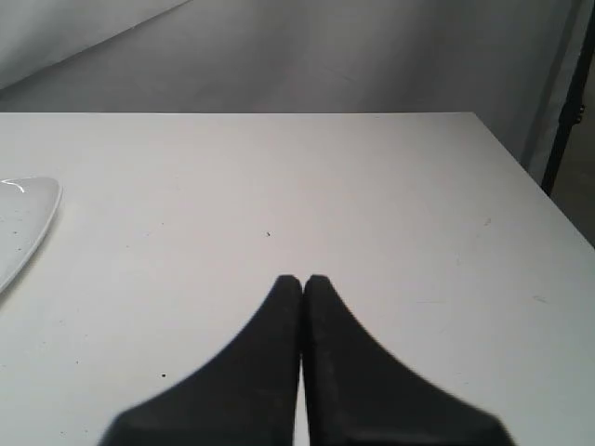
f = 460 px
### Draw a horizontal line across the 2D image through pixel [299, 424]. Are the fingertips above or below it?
Above

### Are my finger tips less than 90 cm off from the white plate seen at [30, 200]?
Yes

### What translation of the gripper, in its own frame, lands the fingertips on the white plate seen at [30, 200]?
Left 26.6 cm, down 8.5 cm and forward 34.0 cm

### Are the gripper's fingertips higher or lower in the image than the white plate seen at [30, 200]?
Lower

